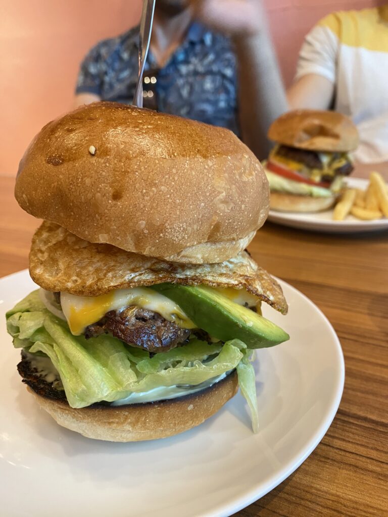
From this vantage point, how far off is the green lettuce @ x=122, y=361? Use centimetres. Answer in JSON.
Answer: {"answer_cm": 25.9}
I need to know: is the bottom bun @ x=142, y=414 over 50 centimetres from the camera? Answer in JSON.
Answer: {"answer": false}
Taking depth into account, what's the distance between the green lettuce @ x=122, y=361 and the bottom bun @ x=142, y=414? Use centimetres. Answer in JSON.
Answer: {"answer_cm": 2.6}
Depth estimate for the toasted bun crust @ x=145, y=183, please. Use centimetres. Answer in JSON.
Answer: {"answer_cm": 23.7}
camera to the burger @ x=141, y=273 distance pls
Use centimetres. Answer in JSON.
Answer: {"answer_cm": 25.6}
Camera distance of the point at x=89, y=369? Use centimetres. Answer in JSON.
Answer: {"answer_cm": 25.1}
Depth estimate for the point at x=139, y=225, please. Use centimetres. Answer in JSON.
Answer: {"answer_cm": 23.8}
Next, the distance between the point at x=200, y=303 and the burger @ x=141, y=273. Use centimetres. Answer in JSON.
Answer: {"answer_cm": 2.9}
